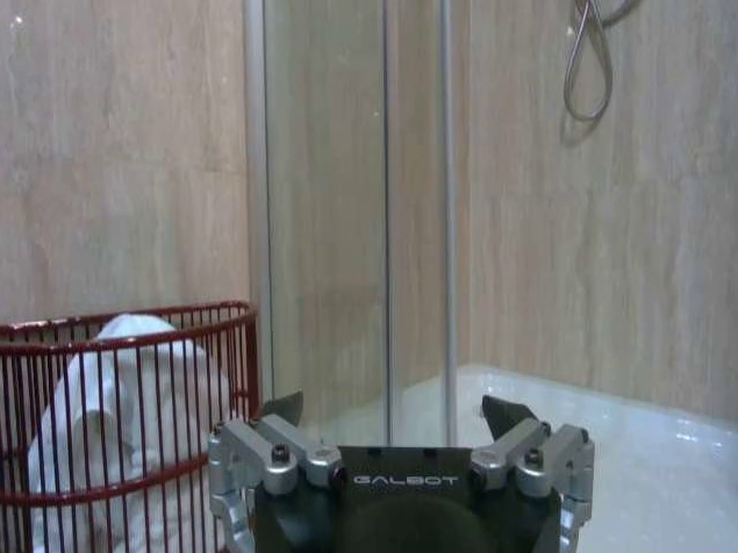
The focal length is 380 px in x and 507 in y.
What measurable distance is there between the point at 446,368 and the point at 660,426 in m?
0.786

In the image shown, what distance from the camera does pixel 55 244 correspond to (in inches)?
23.47

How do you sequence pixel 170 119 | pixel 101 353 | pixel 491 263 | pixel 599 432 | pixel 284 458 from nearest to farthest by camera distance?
pixel 284 458
pixel 101 353
pixel 170 119
pixel 599 432
pixel 491 263

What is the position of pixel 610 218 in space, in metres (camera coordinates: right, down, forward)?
(0.692, -0.123, 1.069)

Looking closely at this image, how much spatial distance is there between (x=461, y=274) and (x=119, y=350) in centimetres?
108.7

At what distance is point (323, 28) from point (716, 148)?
3.186ft

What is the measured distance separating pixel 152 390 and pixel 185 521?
0.492ft

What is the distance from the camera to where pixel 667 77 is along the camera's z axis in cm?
98.3

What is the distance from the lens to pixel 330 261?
2.181ft

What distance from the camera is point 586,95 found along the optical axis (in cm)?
111.2

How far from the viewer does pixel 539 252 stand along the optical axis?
1203 mm

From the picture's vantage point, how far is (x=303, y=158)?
0.708m

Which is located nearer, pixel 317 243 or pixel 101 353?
pixel 101 353

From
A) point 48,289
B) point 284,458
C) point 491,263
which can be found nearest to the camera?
point 284,458

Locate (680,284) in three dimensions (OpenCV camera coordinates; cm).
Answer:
(80.5, 1.5, 95.9)

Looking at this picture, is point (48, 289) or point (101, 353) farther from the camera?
point (48, 289)

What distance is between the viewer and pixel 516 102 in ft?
4.112

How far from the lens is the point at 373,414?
59.1cm

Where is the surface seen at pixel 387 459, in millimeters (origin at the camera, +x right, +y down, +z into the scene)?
(7, 48, 133)

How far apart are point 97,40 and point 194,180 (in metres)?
0.216

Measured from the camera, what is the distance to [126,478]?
0.486 m

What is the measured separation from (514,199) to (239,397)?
99.6 centimetres

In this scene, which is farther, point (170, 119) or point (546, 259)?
point (546, 259)
